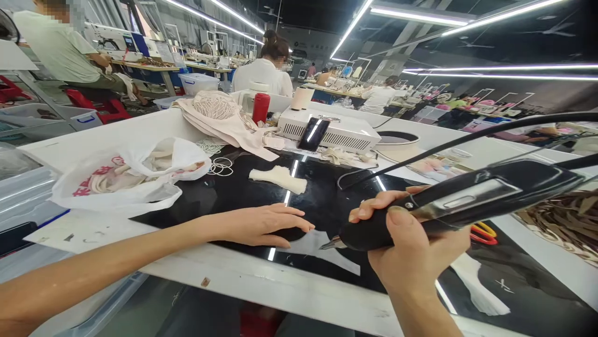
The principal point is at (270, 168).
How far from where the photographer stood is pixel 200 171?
1.042ft

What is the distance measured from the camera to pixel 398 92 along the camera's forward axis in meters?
2.723

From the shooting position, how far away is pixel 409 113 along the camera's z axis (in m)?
3.191

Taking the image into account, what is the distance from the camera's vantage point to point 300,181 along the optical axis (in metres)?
0.373

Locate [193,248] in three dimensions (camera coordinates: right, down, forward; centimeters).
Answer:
(-12.1, 16.8, 22.8)

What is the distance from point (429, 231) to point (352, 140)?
1.721ft

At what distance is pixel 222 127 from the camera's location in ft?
1.398

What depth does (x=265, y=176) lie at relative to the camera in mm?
378

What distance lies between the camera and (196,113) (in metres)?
0.385

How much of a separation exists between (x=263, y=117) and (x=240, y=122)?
207 millimetres

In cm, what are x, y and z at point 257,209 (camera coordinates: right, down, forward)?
(-2.3, 9.7, 26.0)

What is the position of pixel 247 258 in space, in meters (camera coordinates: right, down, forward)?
(-0.036, 0.191, 0.231)

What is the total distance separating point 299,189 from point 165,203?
27.2cm

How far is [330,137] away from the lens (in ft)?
1.912

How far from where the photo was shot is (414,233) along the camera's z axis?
0.353ft
